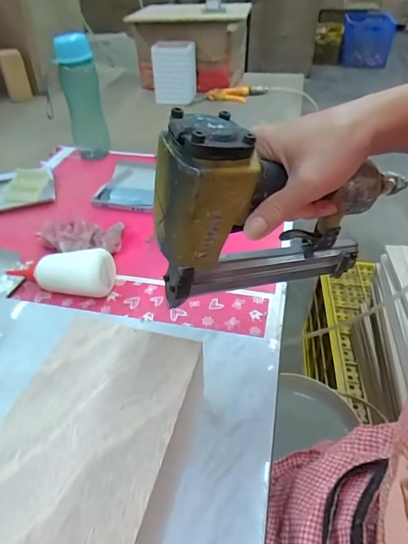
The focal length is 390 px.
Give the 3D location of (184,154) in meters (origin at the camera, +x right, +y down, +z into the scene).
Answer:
(-0.012, -0.074, 0.243)

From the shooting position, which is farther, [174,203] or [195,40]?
[195,40]

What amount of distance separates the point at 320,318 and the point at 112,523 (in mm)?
1001

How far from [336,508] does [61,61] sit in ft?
2.73

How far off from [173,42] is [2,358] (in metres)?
1.02

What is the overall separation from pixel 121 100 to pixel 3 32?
1.319ft

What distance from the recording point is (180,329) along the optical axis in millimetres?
475

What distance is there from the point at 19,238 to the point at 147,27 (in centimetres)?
85.7

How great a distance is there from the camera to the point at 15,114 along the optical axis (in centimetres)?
106.8

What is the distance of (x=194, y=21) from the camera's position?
1.12 m

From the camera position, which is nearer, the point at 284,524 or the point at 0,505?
the point at 0,505

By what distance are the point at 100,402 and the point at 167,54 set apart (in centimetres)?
108.3

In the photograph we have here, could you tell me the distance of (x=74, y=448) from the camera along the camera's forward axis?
27.1 cm

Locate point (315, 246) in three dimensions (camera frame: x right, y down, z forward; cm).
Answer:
(11.0, -2.5, 38.3)

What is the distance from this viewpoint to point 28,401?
0.984 ft

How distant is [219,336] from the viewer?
464 mm

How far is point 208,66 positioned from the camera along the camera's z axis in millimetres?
1216

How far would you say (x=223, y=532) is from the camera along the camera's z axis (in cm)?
31.4

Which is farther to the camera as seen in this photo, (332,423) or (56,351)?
(332,423)

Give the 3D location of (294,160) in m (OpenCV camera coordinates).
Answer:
(0.066, -0.082, 0.286)

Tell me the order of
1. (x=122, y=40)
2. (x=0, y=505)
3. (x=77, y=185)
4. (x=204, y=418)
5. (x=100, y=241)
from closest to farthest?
(x=0, y=505) → (x=204, y=418) → (x=100, y=241) → (x=77, y=185) → (x=122, y=40)

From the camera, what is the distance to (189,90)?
117.5 centimetres

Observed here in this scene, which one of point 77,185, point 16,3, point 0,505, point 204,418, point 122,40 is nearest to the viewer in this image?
point 0,505
